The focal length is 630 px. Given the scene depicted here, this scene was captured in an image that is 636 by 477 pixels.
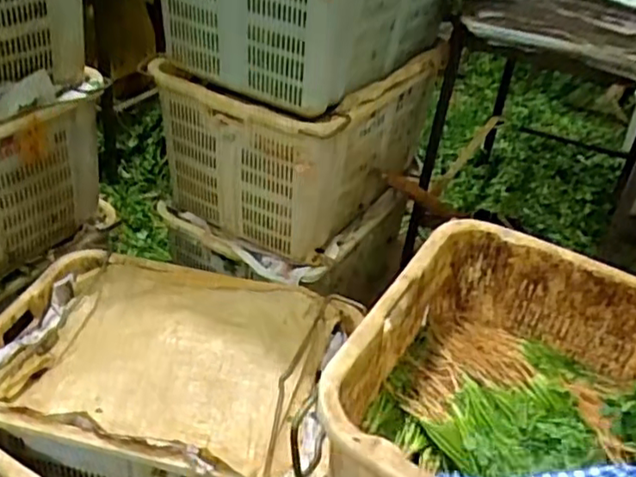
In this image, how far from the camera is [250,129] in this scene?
121.4cm

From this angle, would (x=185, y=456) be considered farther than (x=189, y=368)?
No

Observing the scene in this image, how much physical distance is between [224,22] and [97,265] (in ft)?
1.903

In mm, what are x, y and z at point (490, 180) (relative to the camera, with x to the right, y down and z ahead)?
(673, -226, 2473)

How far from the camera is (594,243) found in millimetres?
2209

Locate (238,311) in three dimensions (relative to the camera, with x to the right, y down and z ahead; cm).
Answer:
(-16.2, 14.8, 128.4)

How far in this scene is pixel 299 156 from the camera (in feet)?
4.000

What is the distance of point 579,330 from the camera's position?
0.968 m

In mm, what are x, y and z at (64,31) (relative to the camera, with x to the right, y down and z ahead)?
(-491, -401, 1211)

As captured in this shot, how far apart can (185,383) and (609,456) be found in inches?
27.47

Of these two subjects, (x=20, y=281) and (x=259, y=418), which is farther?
(x=20, y=281)

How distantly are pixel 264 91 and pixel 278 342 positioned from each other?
50.8 centimetres

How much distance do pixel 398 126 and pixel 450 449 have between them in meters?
0.928

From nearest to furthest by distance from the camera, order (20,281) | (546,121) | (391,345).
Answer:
1. (391,345)
2. (20,281)
3. (546,121)

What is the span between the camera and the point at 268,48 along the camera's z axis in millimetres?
1176

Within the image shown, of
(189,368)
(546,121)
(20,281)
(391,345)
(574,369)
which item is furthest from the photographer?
(546,121)

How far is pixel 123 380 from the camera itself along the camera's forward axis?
3.677 feet

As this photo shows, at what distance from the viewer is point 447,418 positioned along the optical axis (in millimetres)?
856

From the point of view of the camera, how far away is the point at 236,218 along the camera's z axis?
141.4 centimetres

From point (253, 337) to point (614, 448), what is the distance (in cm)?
67.8

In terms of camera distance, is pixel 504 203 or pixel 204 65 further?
pixel 504 203

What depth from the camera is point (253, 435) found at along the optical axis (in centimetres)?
102.4

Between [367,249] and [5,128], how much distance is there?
91.8cm
